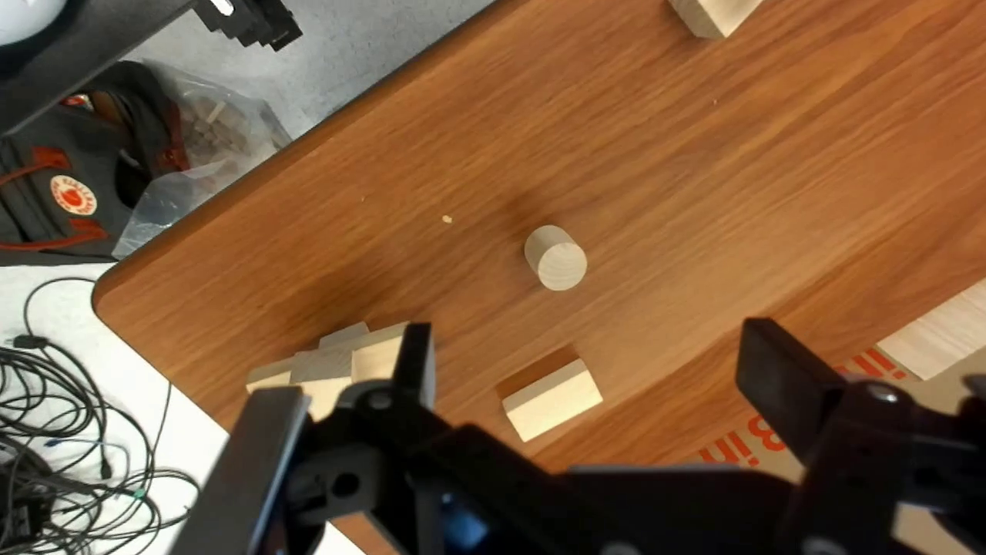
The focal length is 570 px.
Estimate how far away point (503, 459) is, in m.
0.088
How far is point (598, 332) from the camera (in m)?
0.369
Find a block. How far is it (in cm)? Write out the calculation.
Location: (559, 395)
Endpoints: (511, 422), (593, 378)
Apparent size = √((593 − 511)² + (422 − 378)²) = 93 px
Real size ≈ 6.0 cm
Distance from the camera = focal length × real size / apparent size = 570 × 6.0 / 93 = 36.8 cm
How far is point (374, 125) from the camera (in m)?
0.292
